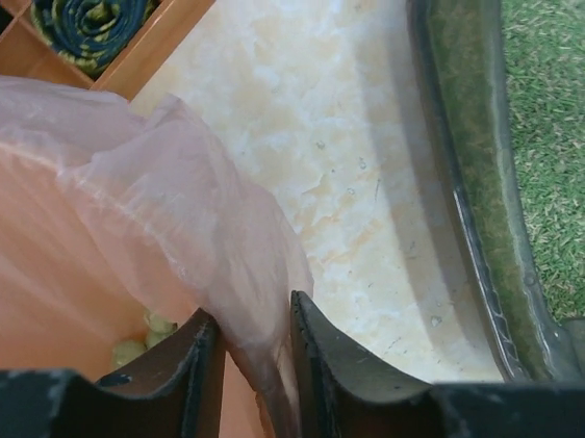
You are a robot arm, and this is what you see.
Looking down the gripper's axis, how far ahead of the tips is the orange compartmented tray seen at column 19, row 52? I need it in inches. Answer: 10.1 in
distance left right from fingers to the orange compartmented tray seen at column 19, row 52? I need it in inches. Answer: 7.9 in to the left
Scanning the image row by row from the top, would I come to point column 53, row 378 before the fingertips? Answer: no
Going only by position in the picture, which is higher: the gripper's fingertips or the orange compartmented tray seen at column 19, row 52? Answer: the orange compartmented tray seen at column 19, row 52
